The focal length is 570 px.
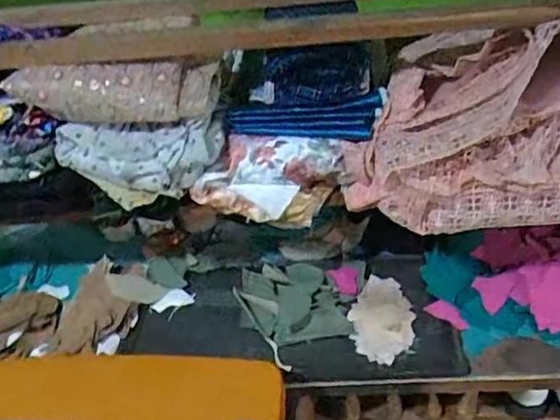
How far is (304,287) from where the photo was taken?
928 millimetres

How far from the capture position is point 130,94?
660 mm

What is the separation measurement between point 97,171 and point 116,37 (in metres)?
0.17

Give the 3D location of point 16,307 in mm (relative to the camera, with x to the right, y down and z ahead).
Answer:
(-466, 173, 1022)

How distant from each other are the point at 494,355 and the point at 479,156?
0.34 metres

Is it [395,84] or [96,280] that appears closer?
[395,84]

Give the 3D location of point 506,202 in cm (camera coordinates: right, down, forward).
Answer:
(26.3, -0.9, 65.3)

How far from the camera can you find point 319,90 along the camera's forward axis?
2.292ft

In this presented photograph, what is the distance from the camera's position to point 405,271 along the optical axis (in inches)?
38.15

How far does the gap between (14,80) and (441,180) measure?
507mm

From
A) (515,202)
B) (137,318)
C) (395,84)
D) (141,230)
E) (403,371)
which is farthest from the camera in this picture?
(141,230)

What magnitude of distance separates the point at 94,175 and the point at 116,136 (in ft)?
0.21

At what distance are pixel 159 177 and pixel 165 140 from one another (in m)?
0.05

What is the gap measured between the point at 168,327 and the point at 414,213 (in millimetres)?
479

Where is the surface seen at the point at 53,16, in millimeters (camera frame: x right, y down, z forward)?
(-323, -278, 811)

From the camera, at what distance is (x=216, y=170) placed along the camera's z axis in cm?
71.9

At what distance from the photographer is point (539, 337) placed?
0.85 metres

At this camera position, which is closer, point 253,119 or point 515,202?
point 515,202

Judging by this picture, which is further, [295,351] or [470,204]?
[295,351]

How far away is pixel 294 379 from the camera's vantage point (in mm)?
839

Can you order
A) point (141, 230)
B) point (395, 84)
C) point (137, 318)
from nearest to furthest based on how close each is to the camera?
point (395, 84) < point (137, 318) < point (141, 230)

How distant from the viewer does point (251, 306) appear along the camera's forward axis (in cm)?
90.7

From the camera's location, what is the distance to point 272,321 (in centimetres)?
89.3
